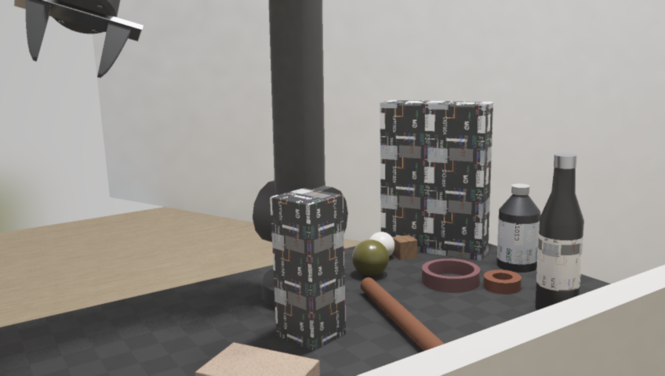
Please tell me the depth of the cube at x=405, y=247 as seen from the camera. Answer: approx. 1.144 m
Please tell me the depth of the box at x=308, y=266 as seen from the camera. Answer: approx. 0.790 m
In terms of distance to the camera, which is greater: the spot at x=301, y=198 or the spot at x=533, y=226? Answer: the spot at x=533, y=226
Can you see whether the ball at x=370, y=258 or the spot at x=457, y=319 is farther from the camera? Answer: the ball at x=370, y=258
Find the distance between the spot at x=258, y=218 and the camera. Answer: approx. 0.949 m
Work out whether the spot at x=256, y=272 or the spot at x=198, y=363 is the more distant one. Answer: the spot at x=256, y=272
